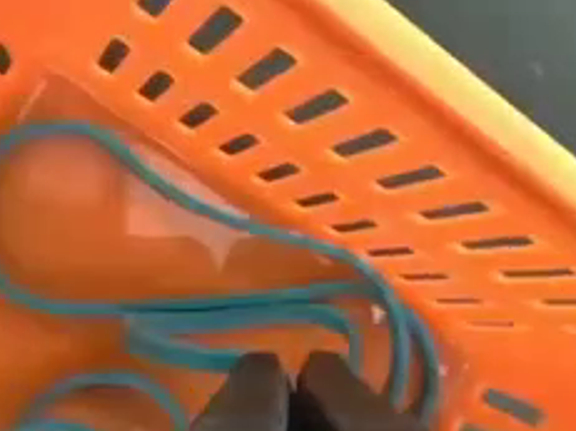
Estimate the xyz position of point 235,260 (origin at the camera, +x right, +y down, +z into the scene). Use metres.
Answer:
(-0.009, 0.007, 0.131)

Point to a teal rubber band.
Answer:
[180, 277]

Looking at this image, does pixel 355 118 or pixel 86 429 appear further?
pixel 86 429

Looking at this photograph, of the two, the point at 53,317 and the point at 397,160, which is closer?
the point at 397,160

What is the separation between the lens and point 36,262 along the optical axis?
12.2cm

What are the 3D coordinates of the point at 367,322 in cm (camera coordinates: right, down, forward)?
(1.3, 1.8, 13.7)

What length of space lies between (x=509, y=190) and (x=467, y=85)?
0.046 ft

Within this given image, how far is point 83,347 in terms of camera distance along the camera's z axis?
0.124m

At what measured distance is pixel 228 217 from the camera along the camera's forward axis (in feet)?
0.421

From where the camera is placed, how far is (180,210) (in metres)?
0.128

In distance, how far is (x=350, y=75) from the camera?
3.39 inches

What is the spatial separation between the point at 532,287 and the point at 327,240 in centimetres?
3.4

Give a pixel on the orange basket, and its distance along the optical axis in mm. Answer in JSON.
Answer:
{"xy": [480, 188], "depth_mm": 92}

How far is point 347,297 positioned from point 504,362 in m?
0.027

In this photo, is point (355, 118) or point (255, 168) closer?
point (355, 118)

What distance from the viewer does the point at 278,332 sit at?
13.3 centimetres

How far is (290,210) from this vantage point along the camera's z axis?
0.127 metres

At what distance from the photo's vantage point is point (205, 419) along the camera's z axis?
0.081 metres
